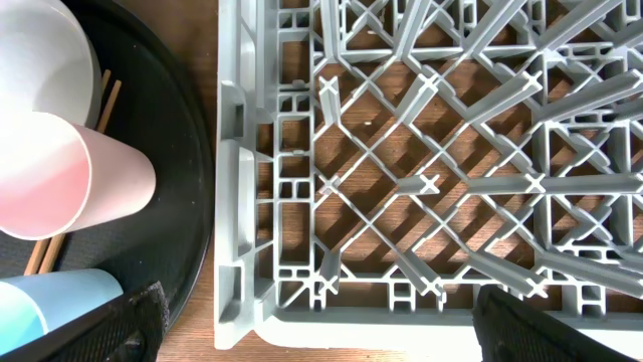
- If this photo were flipped upside down, would the pink cup at (78, 179) appear above the light-blue cup at (45, 300)?
= no
- To tow the light-blue cup at (45, 300) toward the nearer side edge of the picture, do you pull it right?
= no
